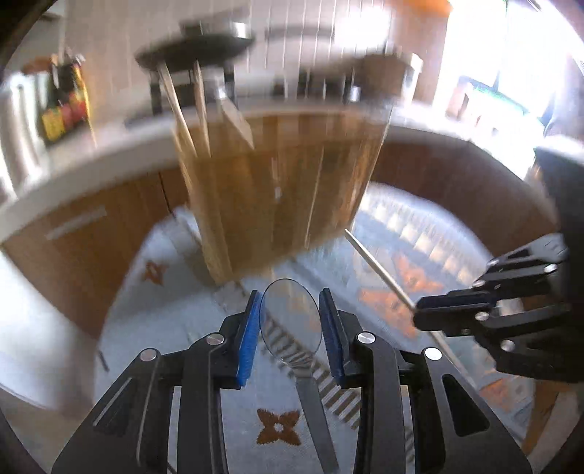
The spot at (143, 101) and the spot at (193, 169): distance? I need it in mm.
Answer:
658 mm
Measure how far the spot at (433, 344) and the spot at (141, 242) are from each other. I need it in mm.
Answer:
473 mm
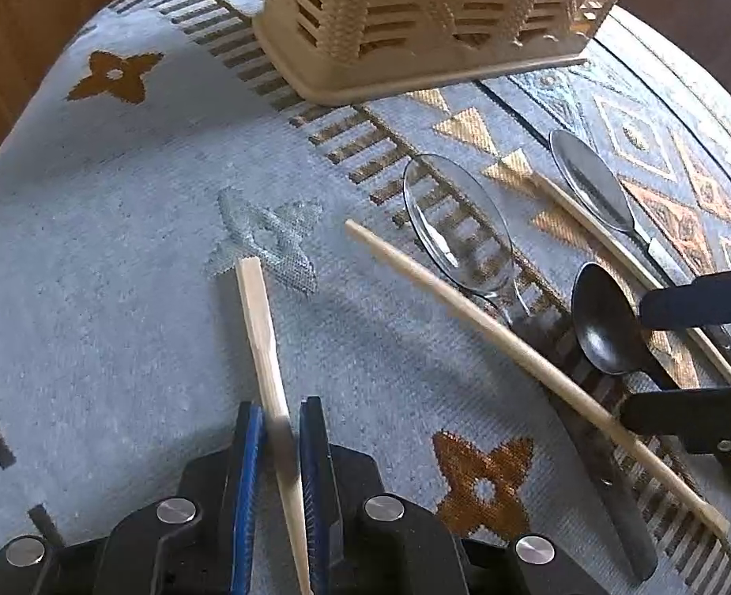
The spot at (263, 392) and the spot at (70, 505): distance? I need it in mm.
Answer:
63 mm
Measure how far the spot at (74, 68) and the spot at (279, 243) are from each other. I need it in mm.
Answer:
126 mm
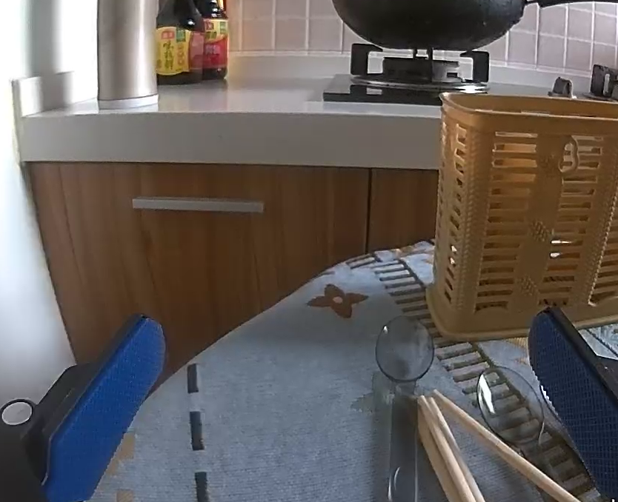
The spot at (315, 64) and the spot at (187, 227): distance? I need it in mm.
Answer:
594 mm
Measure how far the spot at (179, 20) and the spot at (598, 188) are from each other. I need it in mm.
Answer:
698 mm
